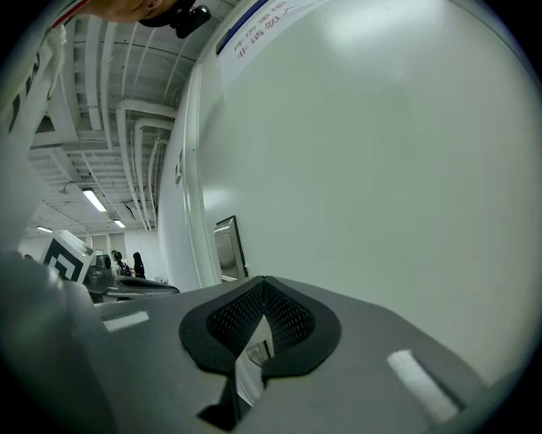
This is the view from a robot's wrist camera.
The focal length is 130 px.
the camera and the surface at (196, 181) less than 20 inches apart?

yes

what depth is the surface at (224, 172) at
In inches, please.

8.4 inches

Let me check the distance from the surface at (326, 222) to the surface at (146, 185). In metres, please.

2.700 metres

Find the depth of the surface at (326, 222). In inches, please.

4.2 inches

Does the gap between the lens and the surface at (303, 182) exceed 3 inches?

yes

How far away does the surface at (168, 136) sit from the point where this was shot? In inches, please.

39.0 inches

